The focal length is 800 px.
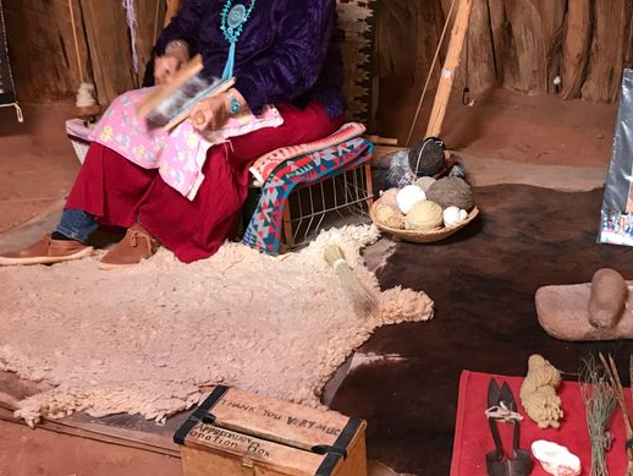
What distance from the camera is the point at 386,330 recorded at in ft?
8.24

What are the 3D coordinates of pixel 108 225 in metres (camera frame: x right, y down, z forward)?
(-0.82, -0.05, 3.25)

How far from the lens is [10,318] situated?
271 cm

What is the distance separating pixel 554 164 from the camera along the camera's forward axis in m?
3.68

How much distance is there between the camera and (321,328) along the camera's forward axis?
251cm

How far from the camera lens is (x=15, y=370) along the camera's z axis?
97.0 inches

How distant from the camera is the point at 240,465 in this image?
5.96ft

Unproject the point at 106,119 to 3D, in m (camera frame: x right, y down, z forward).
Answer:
(-0.74, -0.42, 2.90)

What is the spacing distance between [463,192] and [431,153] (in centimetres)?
28

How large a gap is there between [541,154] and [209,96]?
1.74 metres

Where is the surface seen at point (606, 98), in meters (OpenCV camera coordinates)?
(1.56, -0.75, 4.16)

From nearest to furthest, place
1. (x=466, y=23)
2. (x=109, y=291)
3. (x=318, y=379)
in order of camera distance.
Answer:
(x=318, y=379) < (x=109, y=291) < (x=466, y=23)

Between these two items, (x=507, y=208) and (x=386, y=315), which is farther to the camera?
(x=507, y=208)

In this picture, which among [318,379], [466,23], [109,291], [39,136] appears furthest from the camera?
[39,136]

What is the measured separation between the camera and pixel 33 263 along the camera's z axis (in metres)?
3.07

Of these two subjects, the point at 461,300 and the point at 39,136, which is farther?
the point at 39,136

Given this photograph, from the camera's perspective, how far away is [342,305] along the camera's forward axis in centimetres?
263

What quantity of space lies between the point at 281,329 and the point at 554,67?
8.32ft

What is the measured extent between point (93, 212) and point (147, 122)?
1.29ft

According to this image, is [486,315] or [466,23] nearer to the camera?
[486,315]

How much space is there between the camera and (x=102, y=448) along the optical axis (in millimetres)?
2195

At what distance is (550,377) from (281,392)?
2.38 feet

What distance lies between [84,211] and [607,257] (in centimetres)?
192
